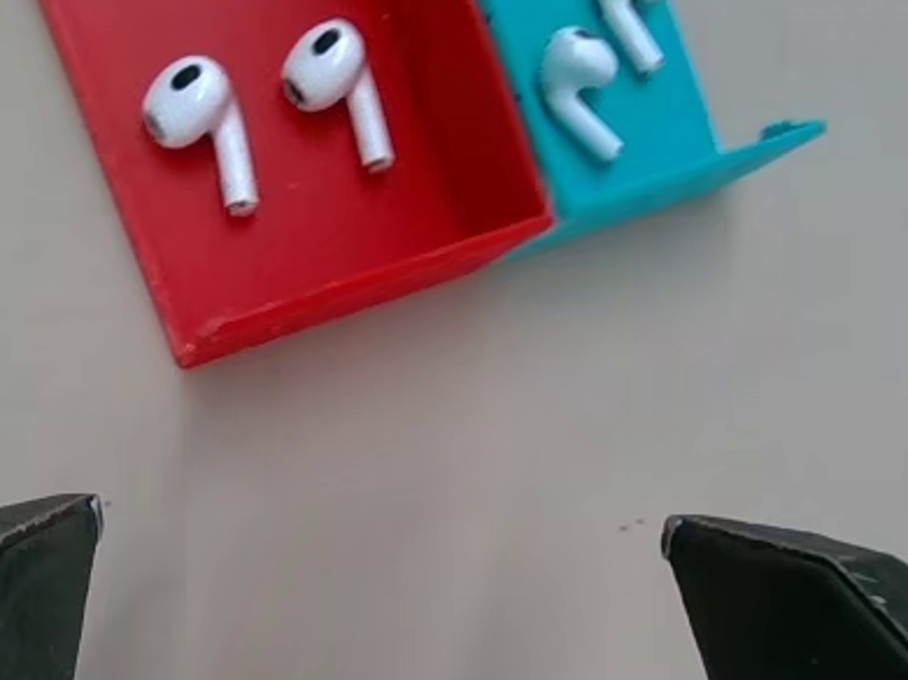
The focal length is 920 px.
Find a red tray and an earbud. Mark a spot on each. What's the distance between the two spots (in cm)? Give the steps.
Red tray: pixel (338, 243), depth ≈ 18.9 cm
Earbud: pixel (327, 71), depth ≈ 18.2 cm
Gap in the image plane ≈ 3.3 cm
Depth gap = 18.9 - 18.2 = 0.7 cm
Straight-line distance = √(gap in the image plane² + depth gap²) = √(3.3² + 0.7²) = 3.4 cm
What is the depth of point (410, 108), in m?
0.20
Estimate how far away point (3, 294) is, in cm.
17.2
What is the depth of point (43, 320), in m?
0.17
